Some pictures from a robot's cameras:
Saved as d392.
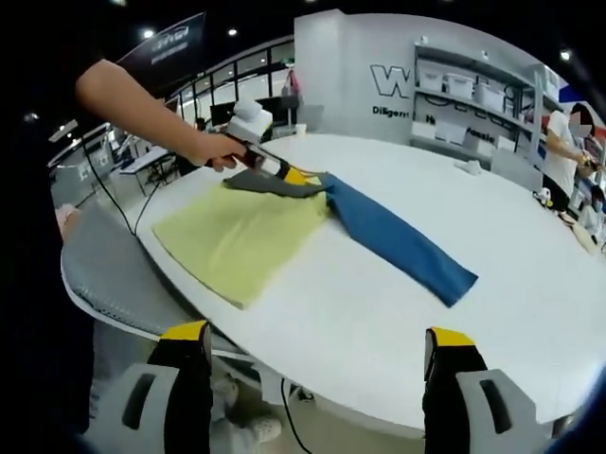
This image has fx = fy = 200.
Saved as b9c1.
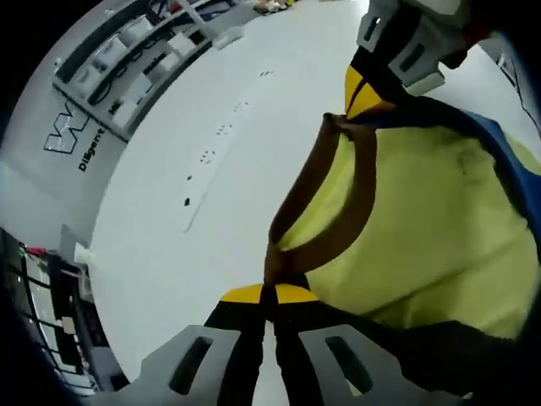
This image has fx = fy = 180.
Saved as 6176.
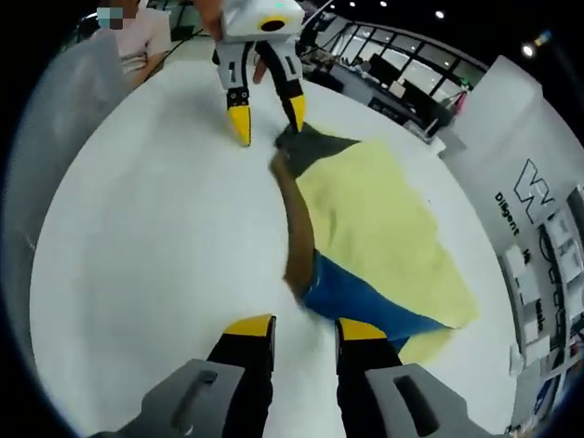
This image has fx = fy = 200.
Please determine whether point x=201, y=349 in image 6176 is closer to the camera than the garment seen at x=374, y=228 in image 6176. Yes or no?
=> Yes.
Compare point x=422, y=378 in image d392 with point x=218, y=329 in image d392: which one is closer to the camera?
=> Point x=422, y=378 in image d392.
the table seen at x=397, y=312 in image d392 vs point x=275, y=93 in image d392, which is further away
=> Point x=275, y=93 in image d392.
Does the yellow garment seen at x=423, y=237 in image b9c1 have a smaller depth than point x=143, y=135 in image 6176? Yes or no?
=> Yes.
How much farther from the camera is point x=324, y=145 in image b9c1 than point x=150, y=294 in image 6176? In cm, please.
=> 3.9 cm.
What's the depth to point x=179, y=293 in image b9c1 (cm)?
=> 15.3 cm.
